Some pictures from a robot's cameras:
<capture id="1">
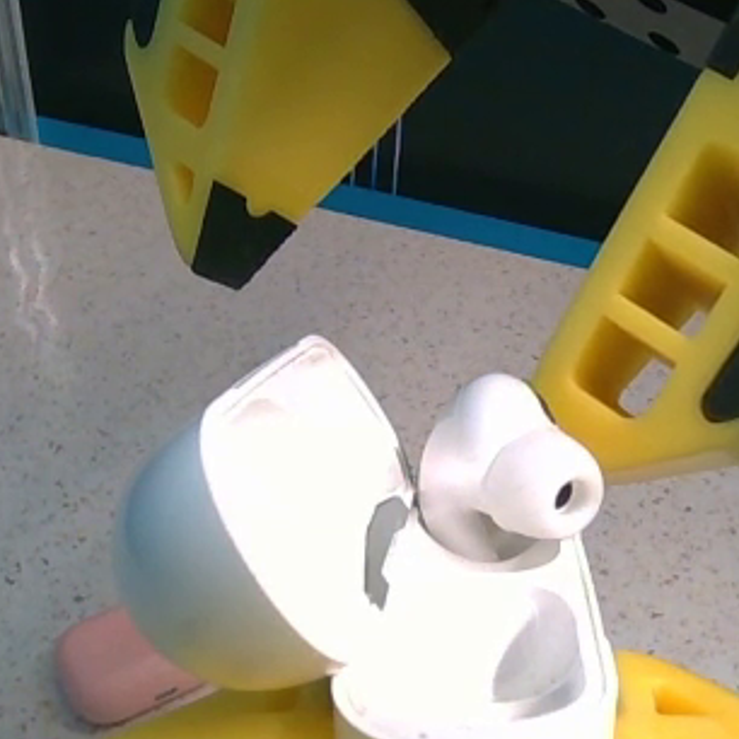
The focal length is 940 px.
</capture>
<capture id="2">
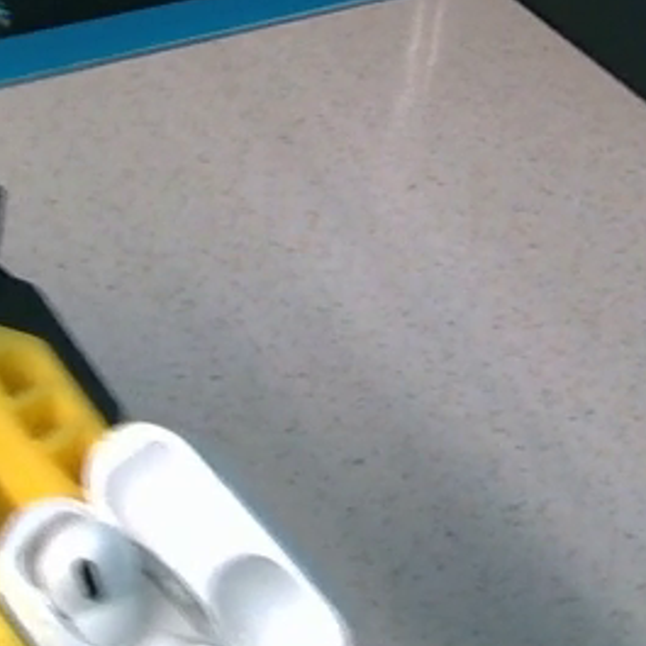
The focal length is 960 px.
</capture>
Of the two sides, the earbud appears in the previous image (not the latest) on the right.
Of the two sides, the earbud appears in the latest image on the left.
